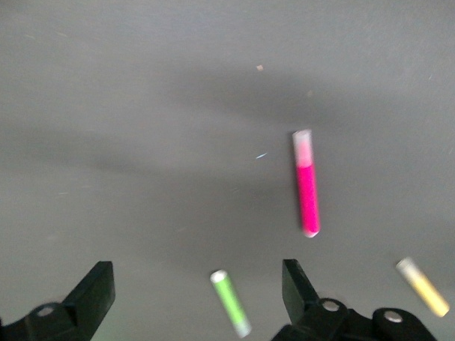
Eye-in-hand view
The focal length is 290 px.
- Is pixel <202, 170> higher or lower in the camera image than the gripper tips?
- Pixel <202, 170> is higher in the camera image.
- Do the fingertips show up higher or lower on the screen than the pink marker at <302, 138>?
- The fingertips are lower in the image.
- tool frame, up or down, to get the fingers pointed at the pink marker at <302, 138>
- It's up in the gripper's frame.
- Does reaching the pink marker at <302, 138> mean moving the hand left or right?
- My answer: right.
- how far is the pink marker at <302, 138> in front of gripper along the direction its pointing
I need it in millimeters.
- It's 134 mm.
